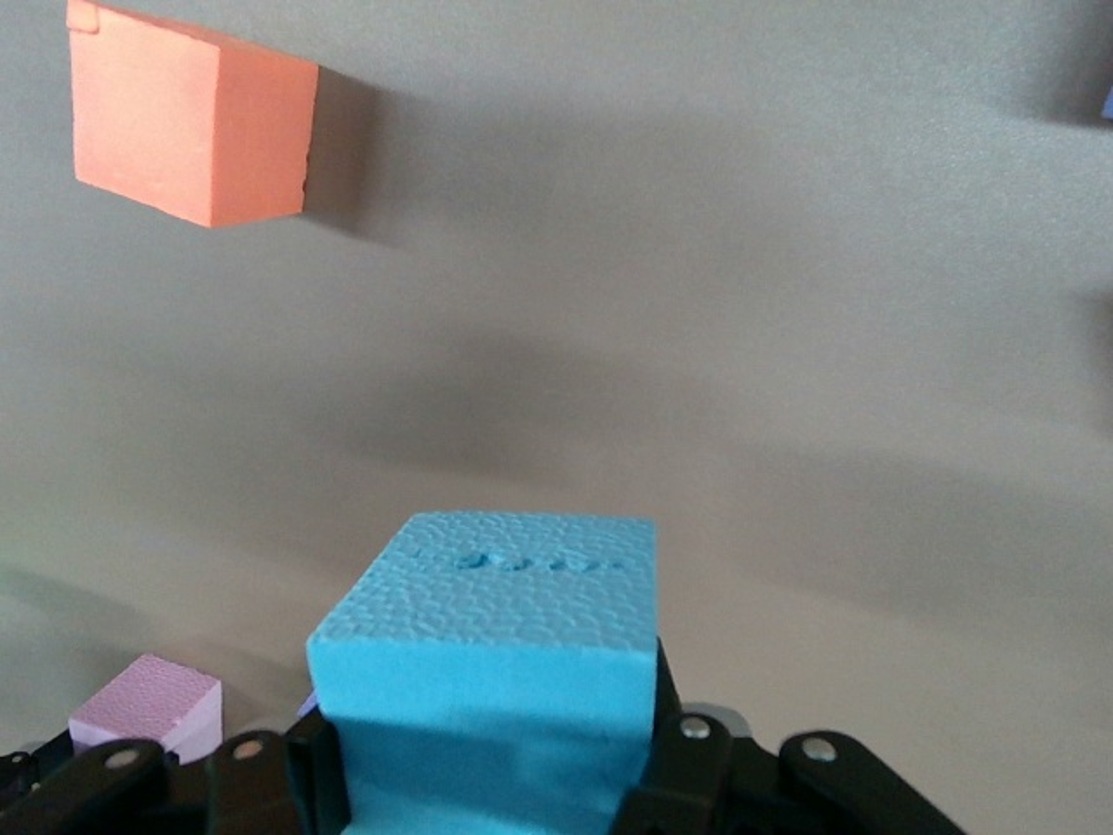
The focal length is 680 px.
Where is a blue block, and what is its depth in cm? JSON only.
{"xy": [484, 665], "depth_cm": 10.8}
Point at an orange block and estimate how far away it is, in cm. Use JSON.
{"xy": [192, 113], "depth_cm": 23.1}
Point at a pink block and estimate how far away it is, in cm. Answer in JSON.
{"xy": [160, 700], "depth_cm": 42.5}
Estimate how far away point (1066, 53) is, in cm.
21.1
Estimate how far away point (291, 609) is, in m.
0.403
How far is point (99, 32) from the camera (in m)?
0.230
